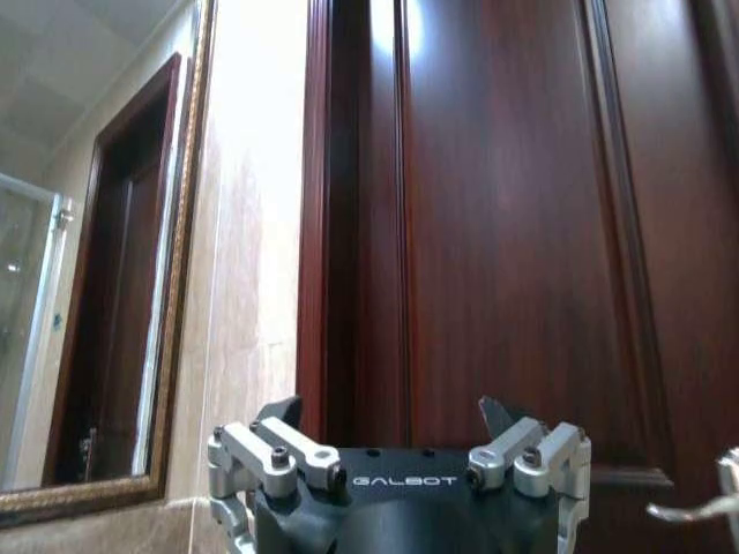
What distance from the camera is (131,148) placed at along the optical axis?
1.726 metres

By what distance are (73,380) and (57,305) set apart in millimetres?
405

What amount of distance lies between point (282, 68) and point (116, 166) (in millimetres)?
1240

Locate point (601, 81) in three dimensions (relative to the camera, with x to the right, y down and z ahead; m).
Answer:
(0.392, -0.257, 0.643)

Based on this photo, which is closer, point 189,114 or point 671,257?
point 671,257

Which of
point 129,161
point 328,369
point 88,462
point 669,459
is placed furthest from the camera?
point 129,161

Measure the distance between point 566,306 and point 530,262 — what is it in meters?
0.083

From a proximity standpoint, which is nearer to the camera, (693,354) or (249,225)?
(693,354)

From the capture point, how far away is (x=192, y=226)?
102.2cm

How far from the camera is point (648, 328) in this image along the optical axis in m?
0.545

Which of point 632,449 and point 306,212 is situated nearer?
point 632,449

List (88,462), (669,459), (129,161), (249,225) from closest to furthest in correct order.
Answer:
(669,459) < (249,225) < (88,462) < (129,161)

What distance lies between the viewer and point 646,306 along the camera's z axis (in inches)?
21.74

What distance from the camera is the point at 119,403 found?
143.3cm

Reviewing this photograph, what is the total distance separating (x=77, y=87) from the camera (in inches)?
72.35

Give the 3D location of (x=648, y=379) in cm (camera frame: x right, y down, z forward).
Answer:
(39.4, 10.5, 53.4)

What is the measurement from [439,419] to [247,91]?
913 millimetres

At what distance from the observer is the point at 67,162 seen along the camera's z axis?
2048mm

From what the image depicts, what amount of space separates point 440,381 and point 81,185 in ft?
6.538

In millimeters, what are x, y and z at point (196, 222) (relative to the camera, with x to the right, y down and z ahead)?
(-492, -125, 1055)

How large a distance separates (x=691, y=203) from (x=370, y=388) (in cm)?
60.0

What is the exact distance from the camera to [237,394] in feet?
2.999

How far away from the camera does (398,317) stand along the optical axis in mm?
807
